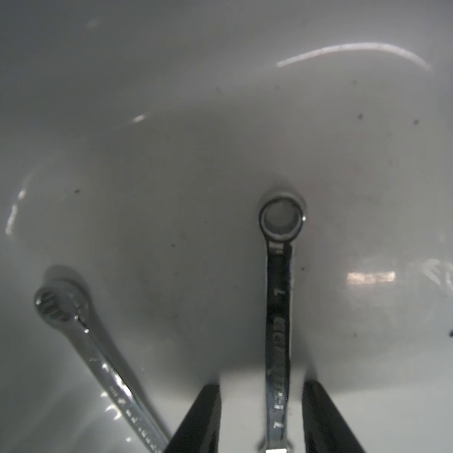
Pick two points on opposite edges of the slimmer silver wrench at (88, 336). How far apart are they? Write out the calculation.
True span ≈ 6.6 cm
Endpoints: (46, 284), (160, 425)
Apparent span = √((160 − 46)² + (425 − 284)²) = 181 px
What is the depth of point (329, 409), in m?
0.08
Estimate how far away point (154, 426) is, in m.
0.10
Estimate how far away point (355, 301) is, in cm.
7.9
